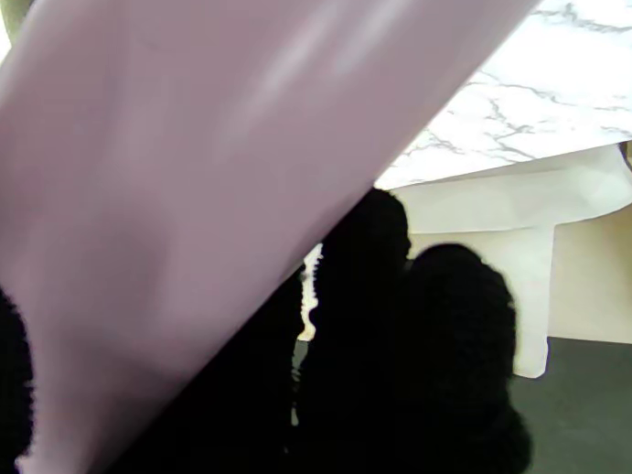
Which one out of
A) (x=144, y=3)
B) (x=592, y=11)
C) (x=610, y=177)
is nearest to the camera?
(x=144, y=3)

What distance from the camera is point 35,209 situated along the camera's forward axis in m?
0.079

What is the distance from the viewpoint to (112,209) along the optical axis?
0.268 feet

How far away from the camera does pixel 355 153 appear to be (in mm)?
97

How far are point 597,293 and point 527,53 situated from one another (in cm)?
29.0

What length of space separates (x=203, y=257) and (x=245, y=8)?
4.2 centimetres

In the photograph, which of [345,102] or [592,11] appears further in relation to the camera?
[592,11]

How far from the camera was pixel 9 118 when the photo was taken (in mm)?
79

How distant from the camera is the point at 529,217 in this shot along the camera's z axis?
0.558 metres

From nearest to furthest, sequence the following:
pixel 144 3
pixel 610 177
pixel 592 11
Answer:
pixel 144 3
pixel 592 11
pixel 610 177

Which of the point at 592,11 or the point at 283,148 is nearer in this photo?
the point at 283,148

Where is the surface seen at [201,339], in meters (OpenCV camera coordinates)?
(-0.023, 0.021, 0.096)

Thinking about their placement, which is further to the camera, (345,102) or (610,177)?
(610,177)

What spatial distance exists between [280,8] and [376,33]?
1.6 centimetres

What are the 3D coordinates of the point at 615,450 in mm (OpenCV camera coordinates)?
(246, 181, 466)

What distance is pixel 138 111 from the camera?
0.080m

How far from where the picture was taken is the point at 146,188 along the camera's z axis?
0.083m

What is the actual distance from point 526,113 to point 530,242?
0.220m

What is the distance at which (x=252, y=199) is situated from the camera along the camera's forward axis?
0.091 meters

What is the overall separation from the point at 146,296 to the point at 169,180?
0.072 feet

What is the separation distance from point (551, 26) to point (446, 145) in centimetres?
14.4

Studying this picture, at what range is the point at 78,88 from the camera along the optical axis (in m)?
0.079

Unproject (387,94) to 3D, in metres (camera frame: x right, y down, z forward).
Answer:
(0.011, -0.024, 0.093)
